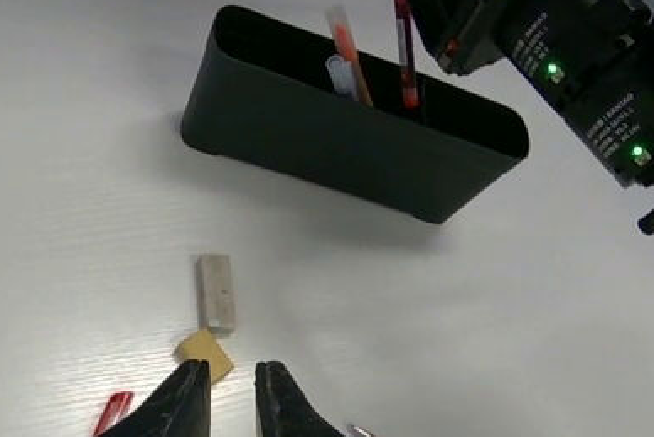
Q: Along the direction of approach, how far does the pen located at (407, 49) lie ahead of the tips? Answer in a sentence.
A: The remaining forward travel before the fingers are even with the pen located at (407, 49) is 312 mm.
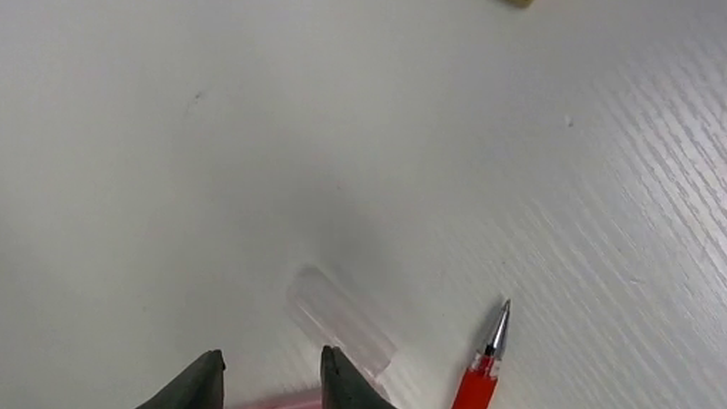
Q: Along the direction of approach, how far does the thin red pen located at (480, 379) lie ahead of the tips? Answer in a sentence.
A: The remaining forward travel before the fingers are even with the thin red pen located at (480, 379) is 11 mm.
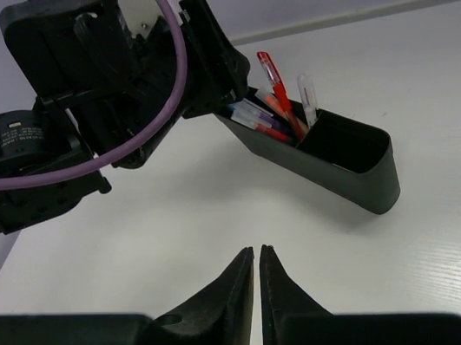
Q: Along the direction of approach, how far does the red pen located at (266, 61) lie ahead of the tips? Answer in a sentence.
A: The remaining forward travel before the fingers are even with the red pen located at (266, 61) is 269 mm.
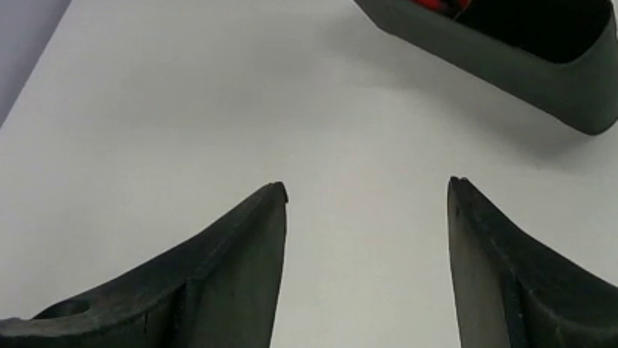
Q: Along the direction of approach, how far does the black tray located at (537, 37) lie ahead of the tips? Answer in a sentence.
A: The remaining forward travel before the fingers are even with the black tray located at (537, 37) is 217 mm.
